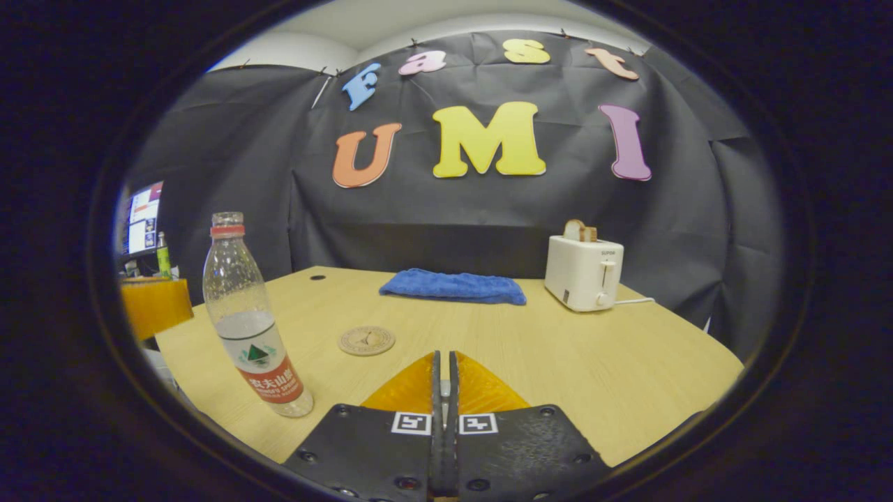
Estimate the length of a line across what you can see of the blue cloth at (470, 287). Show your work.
True span ≈ 34.8 cm
Endpoints: (390, 280), (523, 293)
Span in pixels = √((523 - 390)² + (293 - 280)²) = 134 px
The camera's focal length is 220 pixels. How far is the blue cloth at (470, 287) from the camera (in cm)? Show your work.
Distance from the camera = focal length · true span / span in pixels = 220 · 34.8 / 134 = 57.1 cm
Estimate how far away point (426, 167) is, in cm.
69.2
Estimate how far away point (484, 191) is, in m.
0.646
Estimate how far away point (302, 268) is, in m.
0.884
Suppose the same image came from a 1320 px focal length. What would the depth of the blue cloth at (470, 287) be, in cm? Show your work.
Distance from the camera = focal length · true span / span in pixels = 1320 · 34.8 / 134 = 342.8 cm
